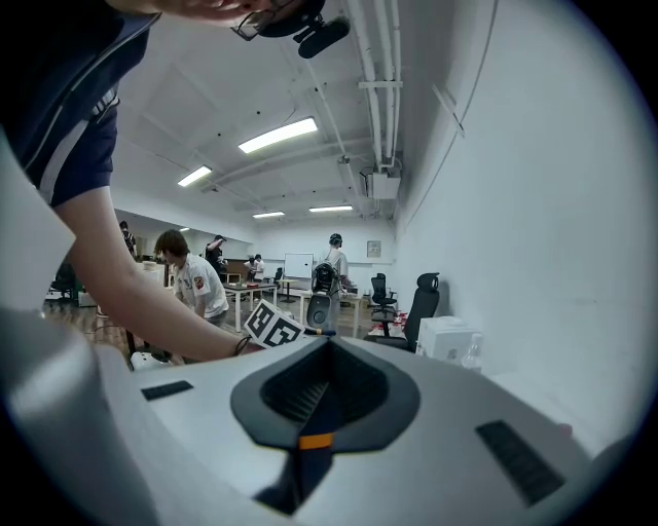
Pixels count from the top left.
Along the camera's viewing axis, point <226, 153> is 2.7 meters out.
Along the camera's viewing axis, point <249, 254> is 5.8 meters out.
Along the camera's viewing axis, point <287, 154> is 2.7 meters out.
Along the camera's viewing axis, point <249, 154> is 2.8 meters out.
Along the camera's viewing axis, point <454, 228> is 1.0 meters out.
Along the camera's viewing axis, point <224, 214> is 4.8 meters out.
